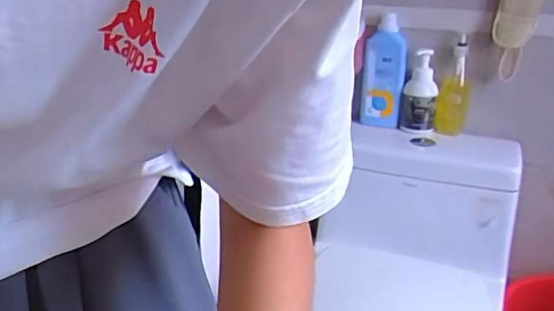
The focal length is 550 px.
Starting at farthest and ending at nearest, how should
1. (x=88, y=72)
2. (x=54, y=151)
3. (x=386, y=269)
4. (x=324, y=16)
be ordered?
1. (x=386, y=269)
2. (x=54, y=151)
3. (x=88, y=72)
4. (x=324, y=16)

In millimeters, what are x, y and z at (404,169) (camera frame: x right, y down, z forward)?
(300, 32, 1285)

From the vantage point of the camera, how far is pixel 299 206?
1.097 feet

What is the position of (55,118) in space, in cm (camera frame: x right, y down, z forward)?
(-12.0, -2.0, 29.5)

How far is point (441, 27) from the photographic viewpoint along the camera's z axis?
1262 millimetres

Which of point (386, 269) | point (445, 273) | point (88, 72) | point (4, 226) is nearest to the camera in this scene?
point (88, 72)

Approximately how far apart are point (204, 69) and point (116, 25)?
0.048m

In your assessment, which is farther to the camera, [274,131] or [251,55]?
[274,131]

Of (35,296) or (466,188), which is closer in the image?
(35,296)

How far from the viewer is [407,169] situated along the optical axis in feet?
4.201

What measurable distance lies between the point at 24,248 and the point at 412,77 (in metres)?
1.040

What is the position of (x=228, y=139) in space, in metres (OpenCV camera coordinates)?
(-0.028, -0.009, 0.314)

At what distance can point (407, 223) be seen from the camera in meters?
1.294

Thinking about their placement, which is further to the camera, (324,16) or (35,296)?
(35,296)

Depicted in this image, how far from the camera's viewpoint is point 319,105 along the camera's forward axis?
282mm

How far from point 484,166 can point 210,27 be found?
3.529ft

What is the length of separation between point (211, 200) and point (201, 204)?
0.016 meters

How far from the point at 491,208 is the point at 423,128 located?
240 mm

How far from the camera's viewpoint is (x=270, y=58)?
0.900ft

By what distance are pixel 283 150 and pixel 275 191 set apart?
0.029 meters

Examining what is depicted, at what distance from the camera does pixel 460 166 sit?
124.1 cm

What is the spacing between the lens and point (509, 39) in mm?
1161

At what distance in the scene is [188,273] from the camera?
0.489m
